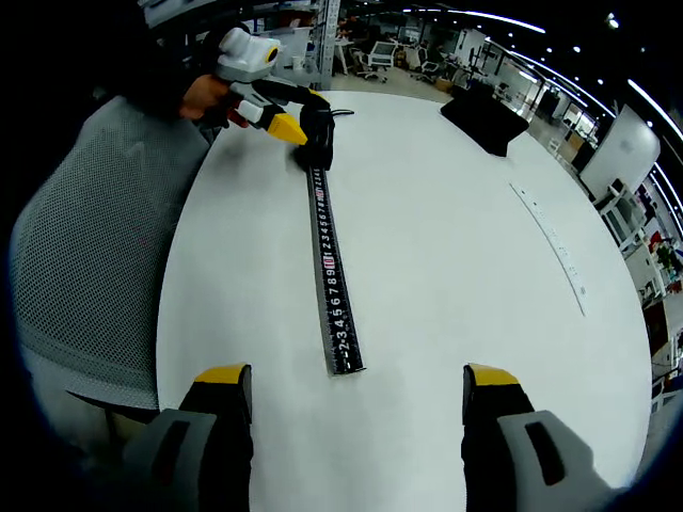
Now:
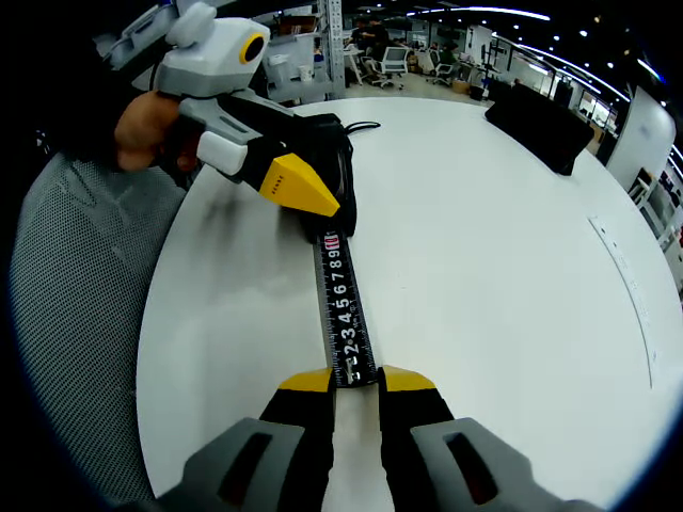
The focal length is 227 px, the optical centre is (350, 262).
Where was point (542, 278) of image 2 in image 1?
[451, 202]
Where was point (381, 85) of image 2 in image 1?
[365, 77]
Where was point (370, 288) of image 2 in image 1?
[339, 191]
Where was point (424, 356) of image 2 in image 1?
[366, 221]
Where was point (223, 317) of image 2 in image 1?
[251, 204]
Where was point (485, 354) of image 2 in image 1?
[403, 226]
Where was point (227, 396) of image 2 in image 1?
[252, 241]
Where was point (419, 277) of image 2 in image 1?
[366, 189]
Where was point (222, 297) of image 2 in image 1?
[251, 195]
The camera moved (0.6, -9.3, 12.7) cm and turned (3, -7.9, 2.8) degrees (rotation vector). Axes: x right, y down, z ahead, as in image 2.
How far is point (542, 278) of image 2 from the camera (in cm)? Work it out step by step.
Match in image 1: (451, 202)
Lens distortion: too large to triangulate
Depth ≈ 14.9 cm
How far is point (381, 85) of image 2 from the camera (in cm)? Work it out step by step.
Match in image 1: (365, 77)
Lens distortion: too large to triangulate
Depth ≈ 292.0 cm
